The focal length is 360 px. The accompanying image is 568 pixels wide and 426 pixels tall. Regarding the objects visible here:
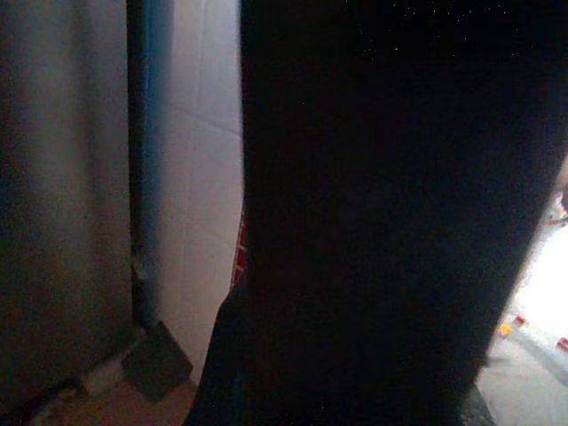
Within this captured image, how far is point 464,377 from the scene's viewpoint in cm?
6.6

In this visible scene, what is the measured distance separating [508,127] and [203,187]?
0.70 metres

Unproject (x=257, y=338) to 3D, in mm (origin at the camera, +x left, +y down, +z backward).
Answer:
(5, 23, -64)

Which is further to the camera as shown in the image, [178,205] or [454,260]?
[178,205]

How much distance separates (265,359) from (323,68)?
5.6 centimetres

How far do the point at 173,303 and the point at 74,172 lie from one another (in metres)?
0.42

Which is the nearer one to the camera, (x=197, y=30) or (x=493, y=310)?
(x=493, y=310)

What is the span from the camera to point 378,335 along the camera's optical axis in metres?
0.07

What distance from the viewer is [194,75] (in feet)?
2.18

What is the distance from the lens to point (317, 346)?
73 mm

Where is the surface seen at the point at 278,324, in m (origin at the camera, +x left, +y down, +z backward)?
(0.001, 0.021, -0.065)

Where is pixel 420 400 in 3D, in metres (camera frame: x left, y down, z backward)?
(-0.025, 0.035, -0.066)

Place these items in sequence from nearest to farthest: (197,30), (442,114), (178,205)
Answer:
(442,114)
(197,30)
(178,205)

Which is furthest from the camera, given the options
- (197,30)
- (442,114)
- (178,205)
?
(178,205)

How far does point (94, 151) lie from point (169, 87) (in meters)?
0.19

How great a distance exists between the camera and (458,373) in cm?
6.5

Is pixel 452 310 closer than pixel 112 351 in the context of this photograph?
Yes

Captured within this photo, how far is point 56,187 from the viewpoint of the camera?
2.093ft

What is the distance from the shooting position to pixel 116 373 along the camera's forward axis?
0.91 metres

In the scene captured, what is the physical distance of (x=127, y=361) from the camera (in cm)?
93.0

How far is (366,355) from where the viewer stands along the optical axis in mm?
69

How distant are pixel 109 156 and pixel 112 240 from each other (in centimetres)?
19.0

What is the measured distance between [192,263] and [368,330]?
791 mm
